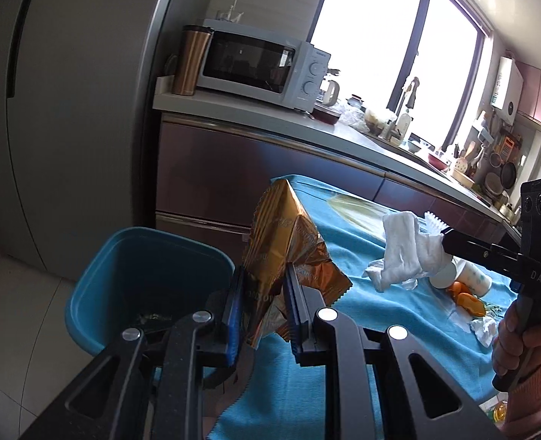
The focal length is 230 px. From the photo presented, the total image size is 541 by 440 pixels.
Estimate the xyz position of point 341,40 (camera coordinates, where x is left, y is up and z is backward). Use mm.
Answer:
(-411, 1003, -987)

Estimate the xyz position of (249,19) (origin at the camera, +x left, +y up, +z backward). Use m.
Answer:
(0.088, 0.935, -0.793)

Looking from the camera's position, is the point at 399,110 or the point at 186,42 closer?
the point at 186,42

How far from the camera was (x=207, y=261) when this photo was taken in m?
0.325

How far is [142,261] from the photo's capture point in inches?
12.79

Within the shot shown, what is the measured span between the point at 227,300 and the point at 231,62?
78.5 cm

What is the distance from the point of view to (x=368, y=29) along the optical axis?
94.2 cm

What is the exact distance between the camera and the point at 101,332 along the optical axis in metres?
0.245

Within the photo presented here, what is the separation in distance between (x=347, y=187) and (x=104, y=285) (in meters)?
0.711

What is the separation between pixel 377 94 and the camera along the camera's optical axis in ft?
3.934

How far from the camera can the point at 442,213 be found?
0.895 metres

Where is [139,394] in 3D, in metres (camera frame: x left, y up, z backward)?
(0.039, -0.054, -0.048)

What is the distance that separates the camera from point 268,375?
165mm

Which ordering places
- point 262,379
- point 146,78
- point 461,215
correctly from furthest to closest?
1. point 461,215
2. point 146,78
3. point 262,379

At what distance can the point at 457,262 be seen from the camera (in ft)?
1.001

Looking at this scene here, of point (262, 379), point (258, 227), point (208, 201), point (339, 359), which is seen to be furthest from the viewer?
point (208, 201)

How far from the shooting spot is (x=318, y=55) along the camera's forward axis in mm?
649

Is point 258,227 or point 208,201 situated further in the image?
point 208,201

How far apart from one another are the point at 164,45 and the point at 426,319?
0.808 metres

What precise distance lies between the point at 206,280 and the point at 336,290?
0.246m

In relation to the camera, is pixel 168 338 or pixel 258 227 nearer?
pixel 168 338

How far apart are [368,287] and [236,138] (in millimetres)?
497

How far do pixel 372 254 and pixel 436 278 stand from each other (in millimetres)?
136
